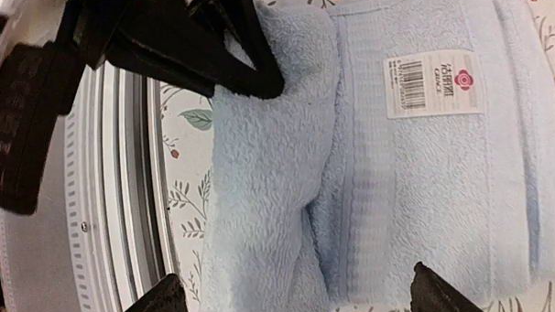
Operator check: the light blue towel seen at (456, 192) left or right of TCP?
Right

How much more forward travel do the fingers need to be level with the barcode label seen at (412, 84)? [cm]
Approx. 9 centimeters

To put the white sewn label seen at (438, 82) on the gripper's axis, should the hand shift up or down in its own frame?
Up

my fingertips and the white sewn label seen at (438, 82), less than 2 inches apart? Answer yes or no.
No

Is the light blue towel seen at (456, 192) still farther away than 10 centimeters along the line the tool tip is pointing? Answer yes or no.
No

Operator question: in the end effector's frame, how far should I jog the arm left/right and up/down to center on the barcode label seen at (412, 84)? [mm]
Right: 61 millimeters, up: 43 millimeters

